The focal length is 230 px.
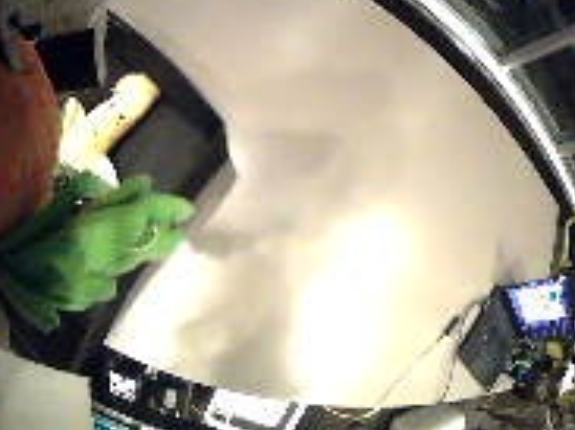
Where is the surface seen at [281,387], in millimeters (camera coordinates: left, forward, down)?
(27, 389, 326)

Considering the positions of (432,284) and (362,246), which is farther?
(432,284)

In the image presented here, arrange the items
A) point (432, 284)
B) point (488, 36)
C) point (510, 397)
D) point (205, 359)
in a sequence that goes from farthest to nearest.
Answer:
point (488, 36) → point (510, 397) → point (432, 284) → point (205, 359)

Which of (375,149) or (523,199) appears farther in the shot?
(523,199)

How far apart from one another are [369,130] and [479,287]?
54.1cm

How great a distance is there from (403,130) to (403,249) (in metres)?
0.269

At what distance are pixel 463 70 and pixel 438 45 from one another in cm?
34.2

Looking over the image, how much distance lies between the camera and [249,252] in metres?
0.396

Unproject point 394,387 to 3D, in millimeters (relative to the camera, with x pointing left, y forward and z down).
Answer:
(-231, 437, 415)

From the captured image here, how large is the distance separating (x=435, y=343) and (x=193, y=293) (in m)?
0.562

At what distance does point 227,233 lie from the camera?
39.0 centimetres

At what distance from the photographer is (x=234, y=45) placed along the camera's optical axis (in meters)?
0.399

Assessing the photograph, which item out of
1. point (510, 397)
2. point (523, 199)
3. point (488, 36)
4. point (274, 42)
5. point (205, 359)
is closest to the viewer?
point (205, 359)

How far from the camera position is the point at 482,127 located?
0.529 metres

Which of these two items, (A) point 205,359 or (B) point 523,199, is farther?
(B) point 523,199

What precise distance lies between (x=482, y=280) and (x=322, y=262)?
510 mm

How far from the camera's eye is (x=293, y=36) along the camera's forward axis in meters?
0.423

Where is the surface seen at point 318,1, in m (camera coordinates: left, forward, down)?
(-0.045, 0.437, -0.510)

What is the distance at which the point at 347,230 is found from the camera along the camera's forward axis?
1.415 ft

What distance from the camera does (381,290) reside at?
44.1 centimetres

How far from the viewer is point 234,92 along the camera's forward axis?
1.304 feet

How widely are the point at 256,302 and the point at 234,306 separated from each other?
0.122 feet

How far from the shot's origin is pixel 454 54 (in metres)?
1.449
